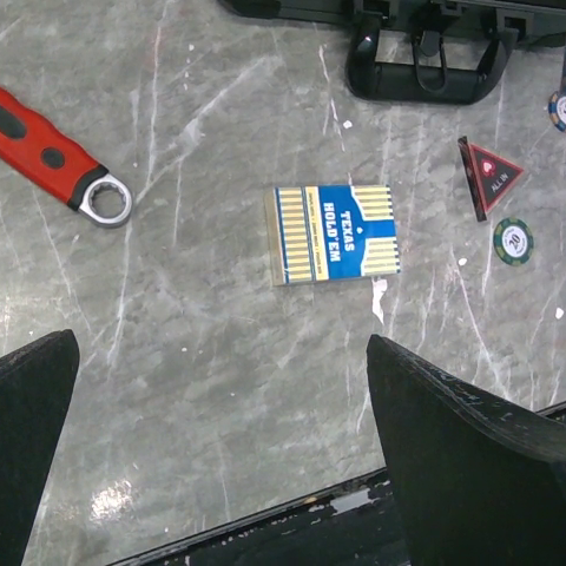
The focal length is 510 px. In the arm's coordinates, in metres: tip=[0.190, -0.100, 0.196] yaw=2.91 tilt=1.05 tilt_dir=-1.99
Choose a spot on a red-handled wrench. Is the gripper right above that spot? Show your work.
Red-handled wrench: at (7, 126)
Spot straight below the gripper: (139, 350)
Offset right in the picture ≈ -0.084 m
Offset up in the picture ≈ 0.130 m
Picture right, in the arm's axes = (cos(yaw), sin(yaw)) = (cos(2.91), sin(2.91)) = (-0.973, 0.230)
Picture up, in the arm's axes = (-sin(yaw), cos(yaw)) = (-0.230, -0.973)
Move = offset right × picture right + offset up × picture up = -0.084 × (-0.973, 0.230) + 0.130 × (-0.230, -0.973) = (0.052, -0.146) m
New position = tip + move = (0.190, -0.100) + (0.052, -0.146) = (0.242, -0.246) m
Length of the move = √(0.052² + (-0.146)²) = 0.155 m
Lined up (within 0.02 m)? 0.155 ≥ 0.02, so no
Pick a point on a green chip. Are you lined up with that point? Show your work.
Green chip: at (514, 236)
Spot straight below the gripper: (139, 350)
Offset right in the picture ≈ 0.303 m
Offset up in the picture ≈ 0.096 m
Picture right, in the arm's axes = (cos(yaw), sin(yaw)) = (cos(2.91), sin(2.91)) = (-0.973, 0.230)
Picture up, in the arm's axes = (-sin(yaw), cos(yaw)) = (-0.230, -0.973)
Move = offset right × picture right + offset up × picture up = 0.303 × (-0.973, 0.230) + 0.096 × (-0.230, -0.973) = (-0.317, -0.024) m
New position = tip + move = (0.190, -0.100) + (-0.317, -0.024) = (-0.127, -0.124) m
Length of the move = √((-0.317)² + (-0.024)²) = 0.318 m
Lined up (within 0.02 m)? 0.318 ≥ 0.02, so no
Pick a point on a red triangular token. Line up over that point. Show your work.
Red triangular token: at (493, 173)
Spot straight below the gripper: (139, 350)
Offset right in the picture ≈ 0.279 m
Offset up in the picture ≈ 0.145 m
Picture right, in the arm's axes = (cos(yaw), sin(yaw)) = (cos(2.91), sin(2.91)) = (-0.973, 0.230)
Picture up, in the arm's axes = (-sin(yaw), cos(yaw)) = (-0.230, -0.973)
Move = offset right × picture right + offset up × picture up = 0.279 × (-0.973, 0.230) + 0.145 × (-0.230, -0.973) = (-0.305, -0.077) m
New position = tip + move = (0.190, -0.100) + (-0.305, -0.077) = (-0.115, -0.177) m
Length of the move = √((-0.305)² + (-0.077)²) = 0.315 m
Lined up already (within 0.02 m)? 0.315 ≥ 0.02, so no
